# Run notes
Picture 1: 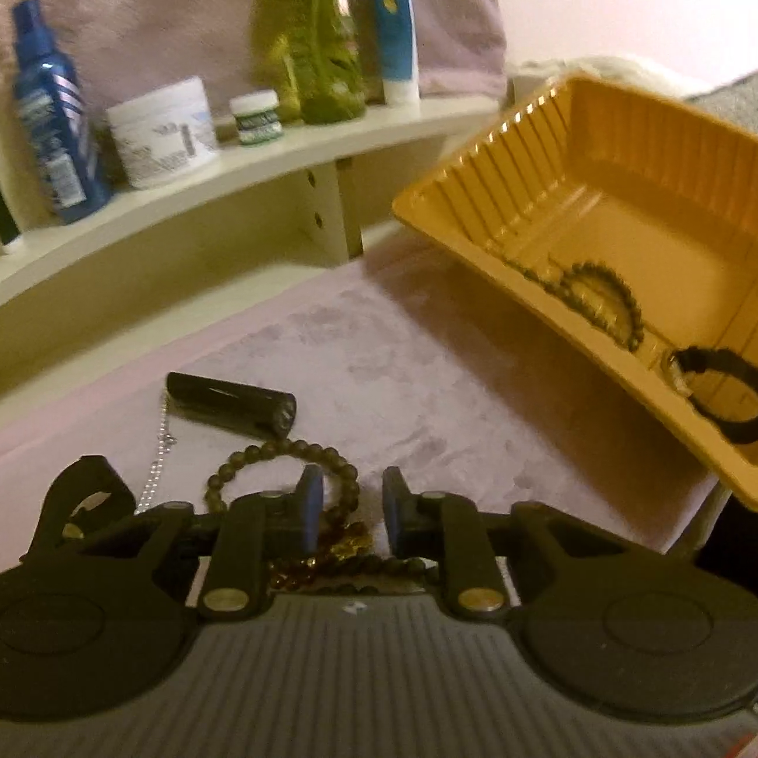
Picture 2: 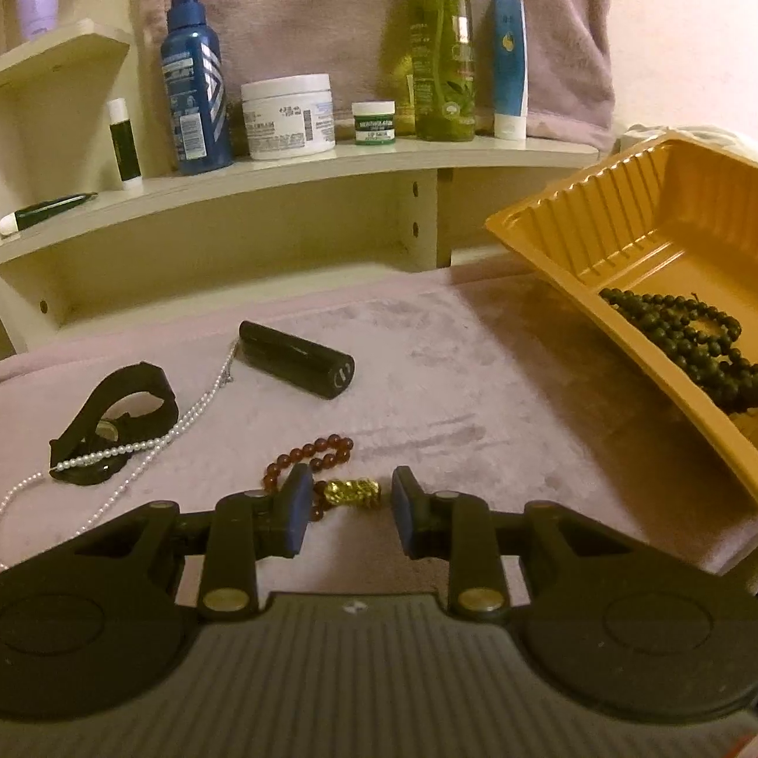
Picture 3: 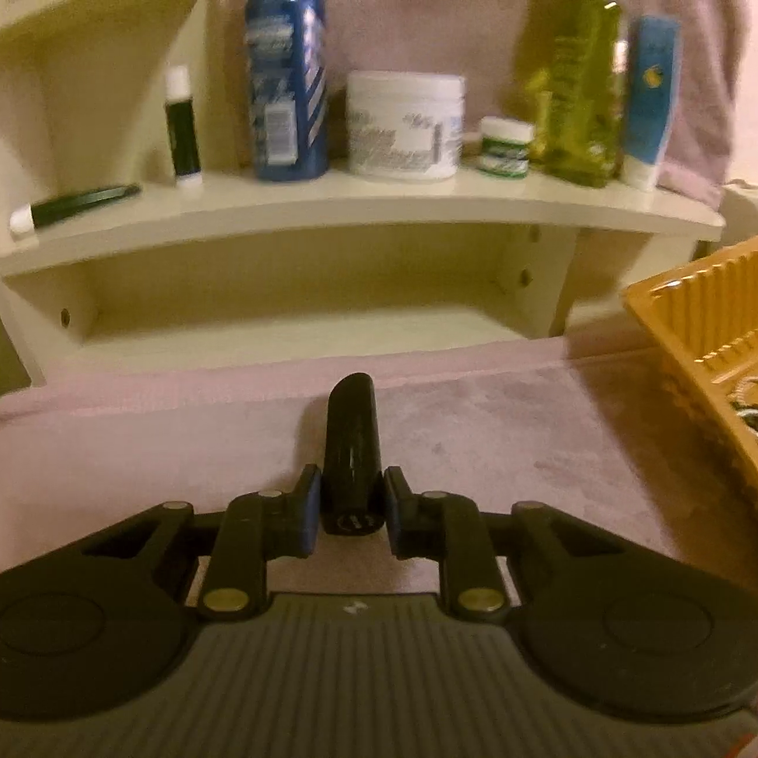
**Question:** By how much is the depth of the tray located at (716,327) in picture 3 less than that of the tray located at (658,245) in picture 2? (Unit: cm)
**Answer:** 4.9

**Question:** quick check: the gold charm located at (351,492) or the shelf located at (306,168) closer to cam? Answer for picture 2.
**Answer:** gold charm

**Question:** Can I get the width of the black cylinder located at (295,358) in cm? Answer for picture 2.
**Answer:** 2.4

